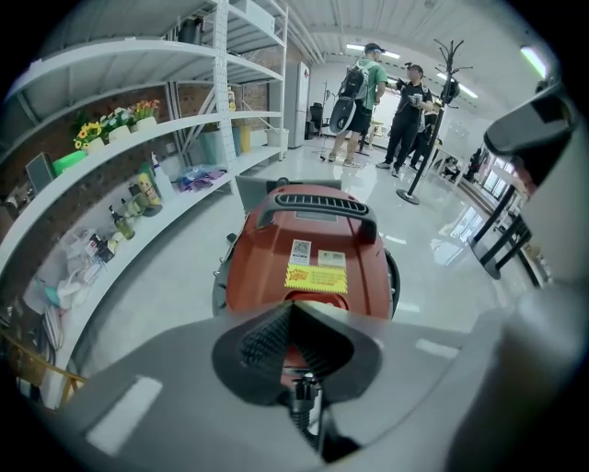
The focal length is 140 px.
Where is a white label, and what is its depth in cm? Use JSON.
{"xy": [302, 251], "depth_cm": 14.6}
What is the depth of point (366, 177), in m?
1.453
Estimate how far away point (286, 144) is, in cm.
161.4
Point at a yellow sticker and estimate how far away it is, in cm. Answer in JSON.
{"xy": [317, 278], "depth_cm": 12.9}
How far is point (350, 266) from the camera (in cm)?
13.5
